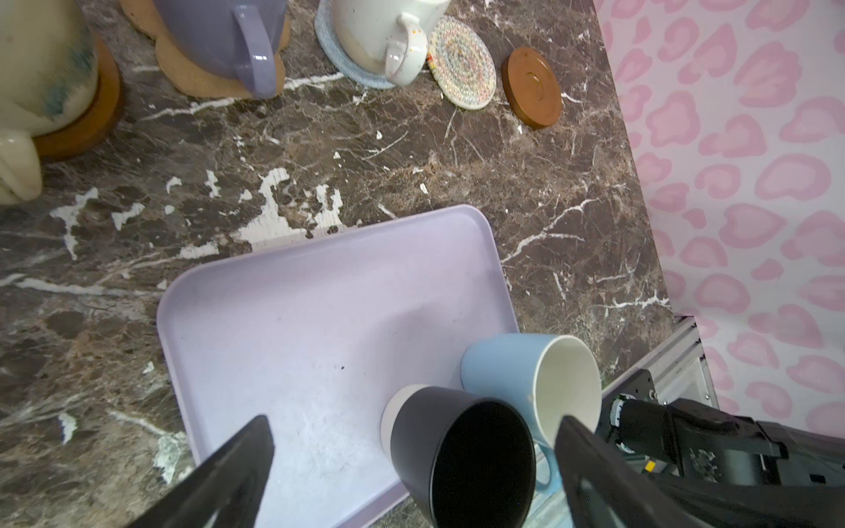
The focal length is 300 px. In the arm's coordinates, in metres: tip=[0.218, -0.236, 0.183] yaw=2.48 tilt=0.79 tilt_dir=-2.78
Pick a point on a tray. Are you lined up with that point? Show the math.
Tray: at (297, 331)
Spot straight below the gripper: (309, 367)
Error right in the picture ~ -0.011 m
Error up in the picture ~ 0.027 m
Picture right, in the arm's axes = (cos(yaw), sin(yaw)) = (cos(2.48), sin(2.48)) = (-0.789, 0.614)
Picture up, in the arm's axes = (-sin(yaw), cos(yaw)) = (-0.614, -0.789)
Move = error right * picture right + error up * picture up = -0.011 * (-0.789, 0.614) + 0.027 * (-0.614, -0.789) = (-0.008, -0.028) m
New position = tip + move = (0.218, -0.236) + (-0.008, -0.028) = (0.210, -0.264) m
Length of the move = sqrt((-0.008)**2 + (-0.028)**2) = 0.029 m
Lined up (within 0.02 m)? 0.029 >= 0.02, so no
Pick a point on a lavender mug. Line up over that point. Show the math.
Lavender mug: at (227, 34)
Spot straight below the gripper: (309, 367)
Error right in the picture ~ -0.075 m
Error up in the picture ~ 0.205 m
Picture right, in the arm's axes = (cos(yaw), sin(yaw)) = (cos(2.48), sin(2.48)) = (-0.789, 0.614)
Picture up, in the arm's axes = (-sin(yaw), cos(yaw)) = (-0.614, -0.789)
Move = error right * picture right + error up * picture up = -0.075 * (-0.789, 0.614) + 0.205 * (-0.614, -0.789) = (-0.067, -0.208) m
New position = tip + move = (0.218, -0.236) + (-0.067, -0.208) = (0.151, -0.444) m
Length of the move = sqrt((-0.067)**2 + (-0.208)**2) = 0.219 m
Already lined up (within 0.02 m)? 0.219 >= 0.02, so no
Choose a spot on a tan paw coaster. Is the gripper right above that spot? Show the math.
Tan paw coaster: at (189, 78)
Spot straight below the gripper: (309, 367)
Error right in the picture ~ -0.102 m
Error up in the picture ~ 0.207 m
Picture right, in the arm's axes = (cos(yaw), sin(yaw)) = (cos(2.48), sin(2.48)) = (-0.789, 0.614)
Picture up, in the arm's axes = (-sin(yaw), cos(yaw)) = (-0.614, -0.789)
Move = error right * picture right + error up * picture up = -0.102 * (-0.789, 0.614) + 0.207 * (-0.614, -0.789) = (-0.047, -0.226) m
New position = tip + move = (0.218, -0.236) + (-0.047, -0.226) = (0.171, -0.462) m
Length of the move = sqrt((-0.047)**2 + (-0.226)**2) = 0.231 m
Lined up (within 0.02 m)? 0.231 >= 0.02, so no
